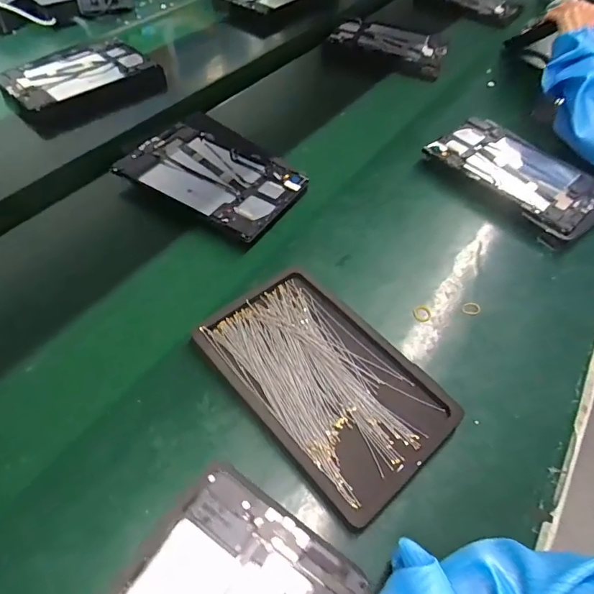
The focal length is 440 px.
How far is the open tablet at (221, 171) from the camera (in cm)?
63.4
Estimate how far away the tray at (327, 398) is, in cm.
44.4
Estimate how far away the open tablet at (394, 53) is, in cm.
94.4
